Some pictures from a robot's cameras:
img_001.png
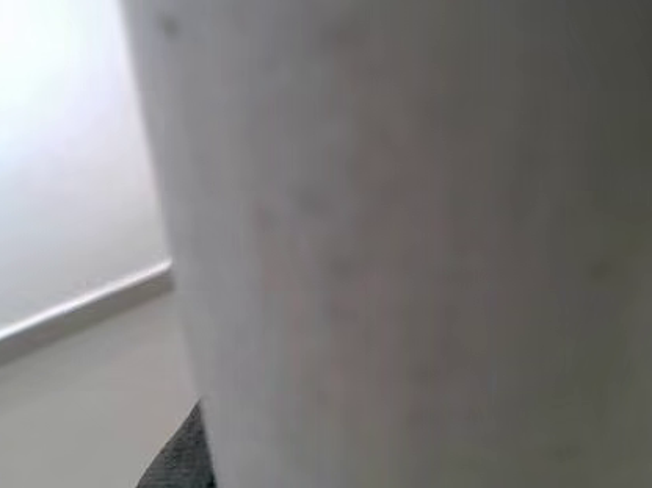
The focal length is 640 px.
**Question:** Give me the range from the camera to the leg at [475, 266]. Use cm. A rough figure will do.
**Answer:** 5

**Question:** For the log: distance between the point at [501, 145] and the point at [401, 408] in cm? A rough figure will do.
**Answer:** 2

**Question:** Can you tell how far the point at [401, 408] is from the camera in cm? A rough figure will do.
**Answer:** 5

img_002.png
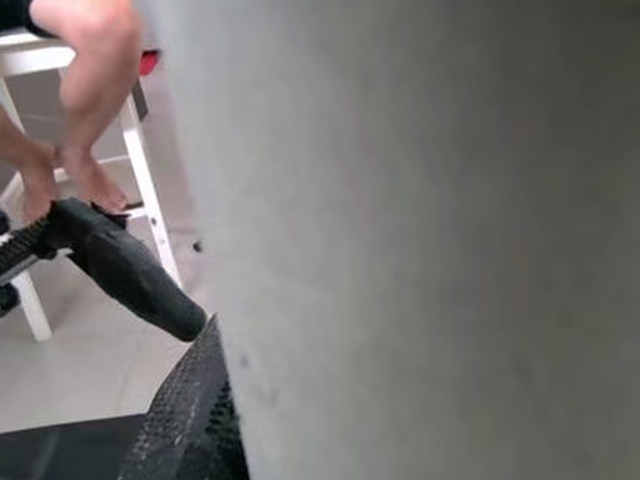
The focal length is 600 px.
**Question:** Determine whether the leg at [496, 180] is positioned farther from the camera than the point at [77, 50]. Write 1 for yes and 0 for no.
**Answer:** 0

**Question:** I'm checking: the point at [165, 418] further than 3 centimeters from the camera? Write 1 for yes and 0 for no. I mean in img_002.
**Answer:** 1

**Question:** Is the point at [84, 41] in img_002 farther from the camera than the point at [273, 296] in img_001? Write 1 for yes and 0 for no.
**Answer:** 1

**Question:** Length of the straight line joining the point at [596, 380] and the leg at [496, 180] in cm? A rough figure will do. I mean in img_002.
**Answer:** 2

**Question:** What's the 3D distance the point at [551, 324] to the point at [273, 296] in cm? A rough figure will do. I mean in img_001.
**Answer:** 2

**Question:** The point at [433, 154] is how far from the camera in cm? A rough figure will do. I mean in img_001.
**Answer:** 4

